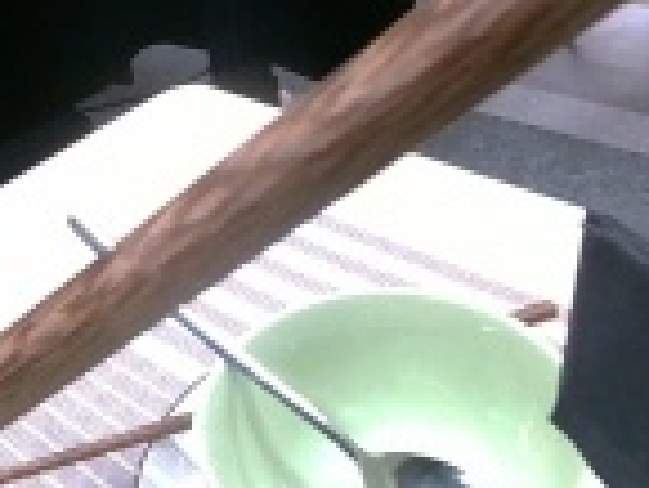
The estimated depth of the spoon seen at <346, 445> from the camera is 35 cm.
distance from point <646, 69> to the spoon seen at <346, 445> is roughly 175 cm
The camera sees point <646, 20> at a depth of 210 cm.
Between point <458, 136> and point <105, 172>, the lens is nearest to point <105, 172>.
The vector from point <646, 20> to point <105, 172> has a length of 175 cm.
The z-distance from the camera to point <190, 78> is 183 cm.
From the viewpoint of this photo, point <158, 82> is 182 cm away.
In this image, the depth of point <503, 136> is roughly 180 cm.
